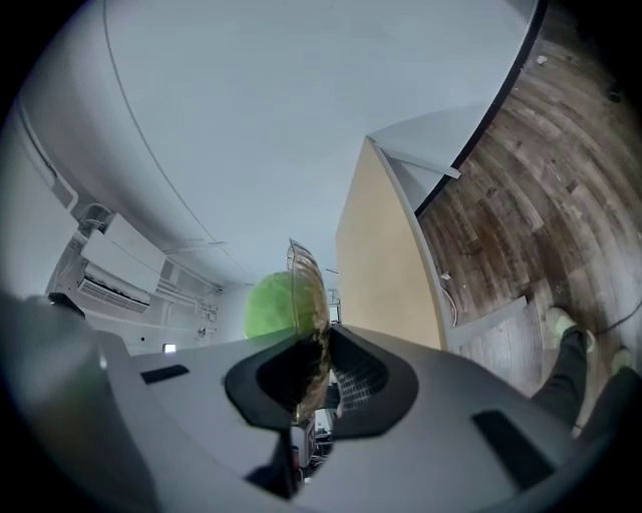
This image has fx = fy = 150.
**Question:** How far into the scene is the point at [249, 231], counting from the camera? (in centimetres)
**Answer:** Approximately 147.1 centimetres.

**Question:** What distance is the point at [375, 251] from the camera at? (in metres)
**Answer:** Roughly 0.632 metres.

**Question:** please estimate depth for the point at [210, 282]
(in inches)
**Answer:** It's 111.1 inches away.

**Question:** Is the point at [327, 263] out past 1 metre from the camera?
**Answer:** Yes

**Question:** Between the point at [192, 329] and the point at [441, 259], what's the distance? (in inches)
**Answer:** About 151.8 inches, straight-line.

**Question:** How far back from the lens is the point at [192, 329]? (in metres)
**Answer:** I'd say 2.160 metres.

